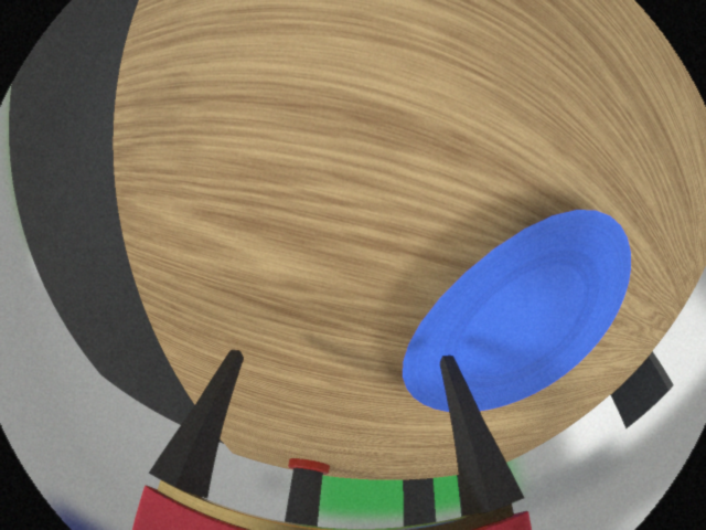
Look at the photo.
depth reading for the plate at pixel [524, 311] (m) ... 0.130
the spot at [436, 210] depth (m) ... 0.105
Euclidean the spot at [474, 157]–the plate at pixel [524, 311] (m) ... 0.107
